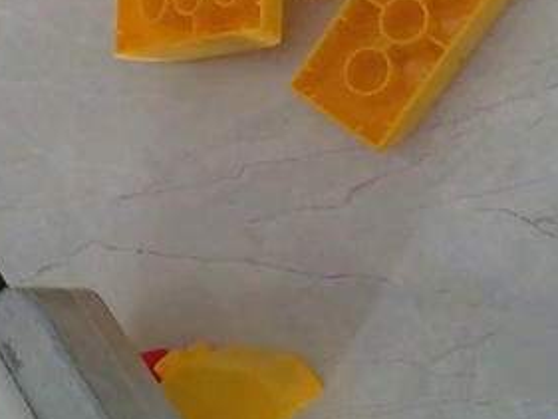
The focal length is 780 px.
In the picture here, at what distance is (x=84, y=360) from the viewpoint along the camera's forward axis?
13.4cm

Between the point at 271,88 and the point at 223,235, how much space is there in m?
0.05

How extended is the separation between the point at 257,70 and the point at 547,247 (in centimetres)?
9.8

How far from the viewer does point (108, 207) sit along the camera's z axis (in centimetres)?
26.2

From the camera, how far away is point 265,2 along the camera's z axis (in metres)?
0.20

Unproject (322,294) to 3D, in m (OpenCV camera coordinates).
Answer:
(0.012, 0.025, 0.236)

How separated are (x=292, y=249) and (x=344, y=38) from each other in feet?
0.21

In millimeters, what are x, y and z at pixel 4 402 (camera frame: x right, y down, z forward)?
(-46, 32, 128)

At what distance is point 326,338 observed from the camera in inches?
9.27

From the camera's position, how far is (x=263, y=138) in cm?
24.3

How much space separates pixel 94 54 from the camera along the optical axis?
0.869 ft

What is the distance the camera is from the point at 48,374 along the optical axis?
0.13m

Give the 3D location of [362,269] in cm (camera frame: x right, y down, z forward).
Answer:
(2.4, 1.7, 23.2)

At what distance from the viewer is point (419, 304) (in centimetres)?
22.6

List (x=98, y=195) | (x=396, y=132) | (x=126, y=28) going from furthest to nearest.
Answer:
(x=98, y=195) → (x=126, y=28) → (x=396, y=132)

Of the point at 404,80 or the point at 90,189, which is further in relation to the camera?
the point at 90,189

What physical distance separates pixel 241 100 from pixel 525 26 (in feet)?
0.28

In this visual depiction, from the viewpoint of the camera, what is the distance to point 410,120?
0.21 metres

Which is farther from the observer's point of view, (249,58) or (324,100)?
(249,58)

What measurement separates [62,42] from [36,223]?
65mm

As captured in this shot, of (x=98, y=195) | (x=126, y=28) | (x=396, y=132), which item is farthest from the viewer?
(x=98, y=195)

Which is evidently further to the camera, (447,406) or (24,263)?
(24,263)

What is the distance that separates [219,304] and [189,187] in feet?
0.13
